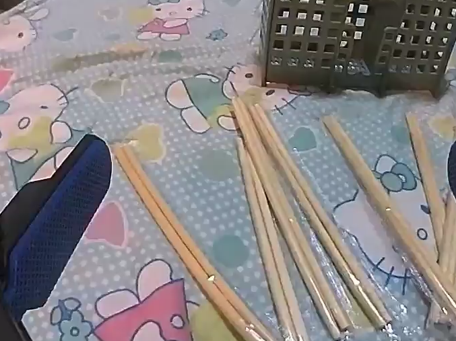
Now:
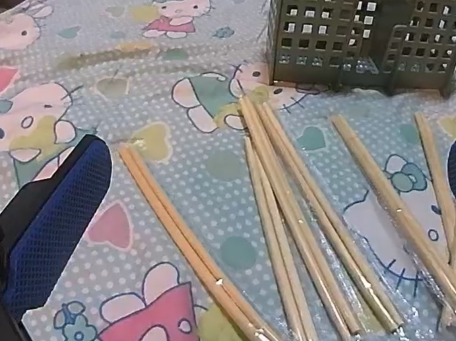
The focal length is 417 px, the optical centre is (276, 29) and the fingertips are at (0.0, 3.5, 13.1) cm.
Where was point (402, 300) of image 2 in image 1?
[391, 297]
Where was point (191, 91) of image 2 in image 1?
[185, 93]
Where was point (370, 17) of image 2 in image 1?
[362, 19]
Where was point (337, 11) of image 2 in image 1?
[329, 14]
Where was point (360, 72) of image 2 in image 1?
[351, 73]
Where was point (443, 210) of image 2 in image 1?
[432, 210]
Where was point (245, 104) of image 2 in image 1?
[238, 105]
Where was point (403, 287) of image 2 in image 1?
[392, 285]
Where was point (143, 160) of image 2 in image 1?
[137, 160]
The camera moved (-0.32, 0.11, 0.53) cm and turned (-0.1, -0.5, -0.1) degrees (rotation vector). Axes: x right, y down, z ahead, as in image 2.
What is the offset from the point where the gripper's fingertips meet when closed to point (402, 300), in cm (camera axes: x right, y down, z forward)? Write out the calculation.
In image 1: (391, 297)
Lens distortion: too large to triangulate
Estimated depth ≈ 17.7 cm
Right of the camera ≈ 6.6 cm
Down from the camera ≈ 14.2 cm
Offset = (right, down, depth) − fingertips = (6.6, 14.2, 17.7) − (0.0, 3.5, 13.1) = (6.6, 10.7, 4.6) cm
Between the fingers? no
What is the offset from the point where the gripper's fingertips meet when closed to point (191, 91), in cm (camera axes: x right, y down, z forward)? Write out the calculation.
In image 1: (185, 93)
Lens distortion: small
With the camera's turn undone = (185, 93) rotated by (0.1, 0.5, 0.1) degrees = (189, 92)
Shift in x = 189 − 191 = -2 px, too small to triangulate
Estimated depth ≈ 31.7 cm
Right of the camera ≈ -6.6 cm
Down from the camera ≈ 4.9 cm
Offset = (right, down, depth) − fingertips = (-6.6, 4.9, 31.7) − (0.0, 3.5, 13.1) = (-6.6, 1.4, 18.6) cm
Between the fingers? no
